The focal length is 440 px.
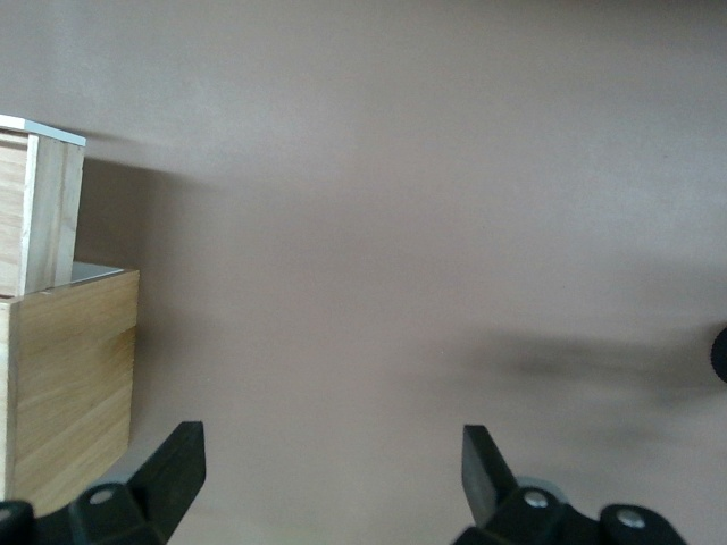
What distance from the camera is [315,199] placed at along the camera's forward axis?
1.786ft

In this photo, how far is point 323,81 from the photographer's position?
52.3 centimetres

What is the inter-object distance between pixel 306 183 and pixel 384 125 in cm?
11.8

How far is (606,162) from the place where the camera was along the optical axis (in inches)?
20.84

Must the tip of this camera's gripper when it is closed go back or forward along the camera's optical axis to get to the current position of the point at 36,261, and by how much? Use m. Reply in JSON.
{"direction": "forward", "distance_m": 0.239}

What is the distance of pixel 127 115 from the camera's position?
1.755 feet

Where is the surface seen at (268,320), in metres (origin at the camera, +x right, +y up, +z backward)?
(-0.126, -0.060, -0.569)

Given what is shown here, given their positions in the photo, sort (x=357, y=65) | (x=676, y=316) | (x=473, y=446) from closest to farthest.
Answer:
1. (x=473, y=446)
2. (x=357, y=65)
3. (x=676, y=316)

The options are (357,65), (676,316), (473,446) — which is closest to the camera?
(473,446)

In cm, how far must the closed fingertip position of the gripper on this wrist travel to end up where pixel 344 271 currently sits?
39.9

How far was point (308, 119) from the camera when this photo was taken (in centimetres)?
53.0

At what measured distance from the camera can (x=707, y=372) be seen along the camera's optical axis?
0.565 m

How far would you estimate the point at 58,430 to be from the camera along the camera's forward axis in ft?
1.474

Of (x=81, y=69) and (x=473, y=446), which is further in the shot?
(x=81, y=69)

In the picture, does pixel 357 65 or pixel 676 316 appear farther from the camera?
pixel 676 316

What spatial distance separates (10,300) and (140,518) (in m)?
0.365

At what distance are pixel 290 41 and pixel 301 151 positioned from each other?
128mm

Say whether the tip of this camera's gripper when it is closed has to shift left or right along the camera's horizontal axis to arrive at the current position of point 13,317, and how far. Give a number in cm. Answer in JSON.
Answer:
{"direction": "left", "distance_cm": 28.9}

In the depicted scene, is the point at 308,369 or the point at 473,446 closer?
the point at 473,446

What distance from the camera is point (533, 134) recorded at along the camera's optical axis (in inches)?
20.74

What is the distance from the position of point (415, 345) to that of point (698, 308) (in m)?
0.362

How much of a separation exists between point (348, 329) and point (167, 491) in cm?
44.2

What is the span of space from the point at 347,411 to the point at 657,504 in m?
0.442

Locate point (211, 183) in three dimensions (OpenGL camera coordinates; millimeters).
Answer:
(-192, 113, -545)

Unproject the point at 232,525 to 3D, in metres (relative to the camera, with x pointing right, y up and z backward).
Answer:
(-0.189, -0.354, -0.615)

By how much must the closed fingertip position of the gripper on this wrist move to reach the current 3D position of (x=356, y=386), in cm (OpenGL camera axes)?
(-0.3, -8.8, -41.6)

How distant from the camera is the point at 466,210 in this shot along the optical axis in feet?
1.778
